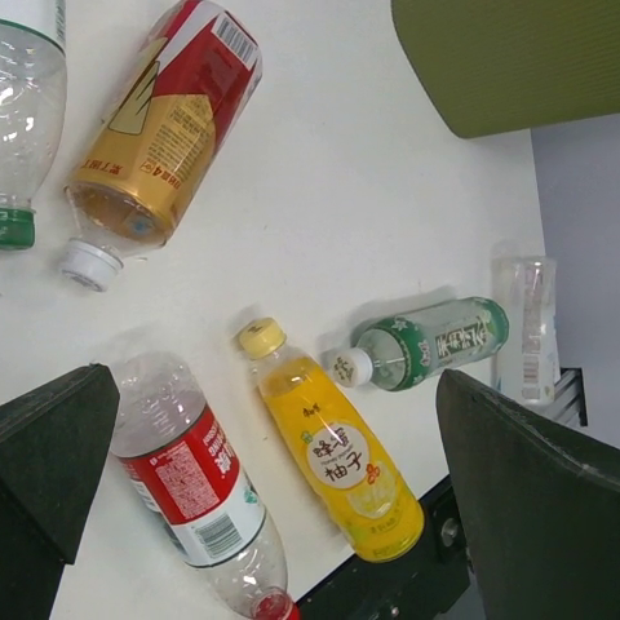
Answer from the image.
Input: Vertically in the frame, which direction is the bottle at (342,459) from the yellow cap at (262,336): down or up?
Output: Down.
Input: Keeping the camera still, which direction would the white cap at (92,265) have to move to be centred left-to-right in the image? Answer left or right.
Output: Right.
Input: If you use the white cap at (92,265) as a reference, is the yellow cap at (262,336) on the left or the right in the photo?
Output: Right.
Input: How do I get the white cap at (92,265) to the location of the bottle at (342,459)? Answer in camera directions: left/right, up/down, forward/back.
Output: Right: 14.5 centimeters, down: 13.3 centimeters and forward: 11.3 centimeters.
